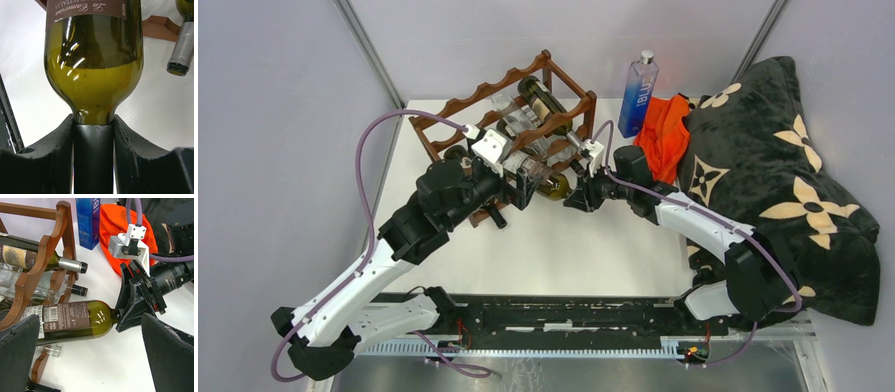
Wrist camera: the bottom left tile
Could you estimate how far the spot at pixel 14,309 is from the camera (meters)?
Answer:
around 0.272m
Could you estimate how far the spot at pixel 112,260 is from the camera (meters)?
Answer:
around 0.632m
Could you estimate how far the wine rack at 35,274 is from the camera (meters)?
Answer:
around 0.303m
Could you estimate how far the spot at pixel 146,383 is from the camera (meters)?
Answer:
around 0.435m
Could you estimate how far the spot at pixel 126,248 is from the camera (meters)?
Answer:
around 0.248m
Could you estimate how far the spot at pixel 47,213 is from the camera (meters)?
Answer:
around 0.399m
